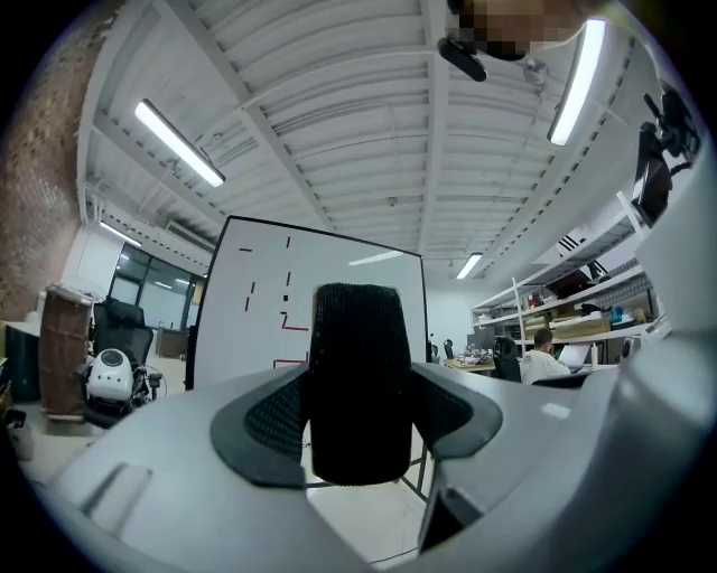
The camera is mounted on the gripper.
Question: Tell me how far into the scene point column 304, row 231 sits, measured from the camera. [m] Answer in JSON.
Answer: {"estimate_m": 0.87}

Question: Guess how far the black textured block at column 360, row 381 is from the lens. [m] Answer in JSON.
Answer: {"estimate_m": 0.08}

